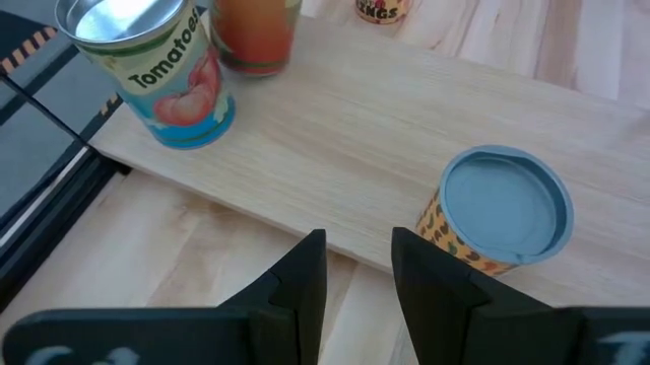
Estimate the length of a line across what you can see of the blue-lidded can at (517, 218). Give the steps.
Actual size ≈ 6.4 cm
Edges: (441, 179), (565, 243)
Size in pixels = √((565 - 441)² + (243 - 179)²) = 140 px
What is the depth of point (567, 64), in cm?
33.9
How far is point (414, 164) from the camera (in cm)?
23.7
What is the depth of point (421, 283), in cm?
7.9
